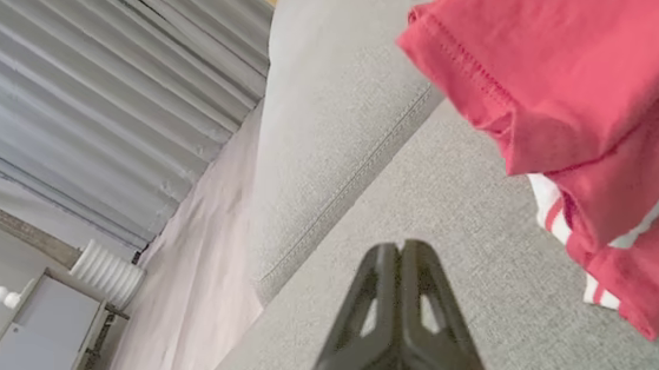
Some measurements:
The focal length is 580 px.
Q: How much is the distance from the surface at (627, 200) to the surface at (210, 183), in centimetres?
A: Approximately 351.3 centimetres.
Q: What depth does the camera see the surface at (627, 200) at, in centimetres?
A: Maybe 14.6 centimetres.
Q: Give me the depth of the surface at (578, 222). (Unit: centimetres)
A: About 15.9 centimetres.
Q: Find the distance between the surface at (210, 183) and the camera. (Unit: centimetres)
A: Around 357.1 centimetres.
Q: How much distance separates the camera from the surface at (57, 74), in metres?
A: The surface at (57, 74) sits about 3.726 metres away.
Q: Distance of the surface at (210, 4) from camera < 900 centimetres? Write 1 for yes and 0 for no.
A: 1
